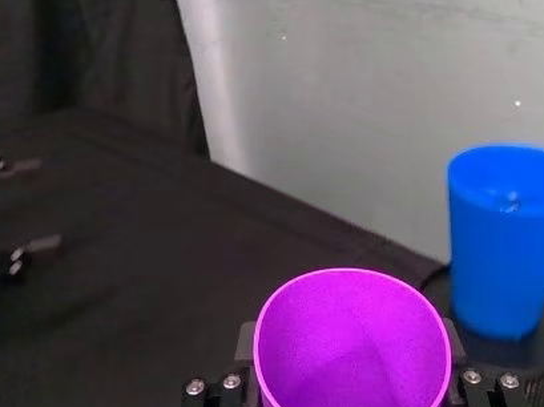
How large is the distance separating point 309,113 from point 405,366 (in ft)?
2.545

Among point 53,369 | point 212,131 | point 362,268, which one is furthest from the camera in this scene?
point 212,131

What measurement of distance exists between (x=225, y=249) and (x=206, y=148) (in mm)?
574

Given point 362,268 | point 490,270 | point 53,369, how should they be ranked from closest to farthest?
point 490,270 → point 53,369 → point 362,268

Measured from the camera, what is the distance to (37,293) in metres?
0.468

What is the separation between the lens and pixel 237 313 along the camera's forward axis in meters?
0.427

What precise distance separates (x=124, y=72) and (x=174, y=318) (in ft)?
2.023

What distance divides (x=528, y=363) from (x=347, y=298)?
0.422 ft

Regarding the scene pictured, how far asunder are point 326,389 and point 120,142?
607 mm

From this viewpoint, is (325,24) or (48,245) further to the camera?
(325,24)

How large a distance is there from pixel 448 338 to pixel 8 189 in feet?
1.977

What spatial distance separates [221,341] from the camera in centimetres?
40.4

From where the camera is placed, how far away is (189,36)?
3.468ft

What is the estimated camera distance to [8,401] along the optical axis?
14.71 inches

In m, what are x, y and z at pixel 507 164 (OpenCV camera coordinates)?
(0.121, -0.020, 0.261)

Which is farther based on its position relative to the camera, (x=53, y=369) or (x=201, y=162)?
(x=201, y=162)

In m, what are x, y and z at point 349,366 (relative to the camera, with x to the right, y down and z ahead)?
(0.026, 0.055, 0.178)

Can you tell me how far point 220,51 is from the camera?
101.4 centimetres

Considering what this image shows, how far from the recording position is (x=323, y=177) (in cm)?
96.5

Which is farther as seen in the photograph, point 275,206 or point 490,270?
point 275,206

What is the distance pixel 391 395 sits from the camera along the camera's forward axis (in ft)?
0.575

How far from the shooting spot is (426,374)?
0.159 meters

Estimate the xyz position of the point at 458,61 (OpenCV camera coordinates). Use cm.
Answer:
(24.8, -18.8, 67.1)
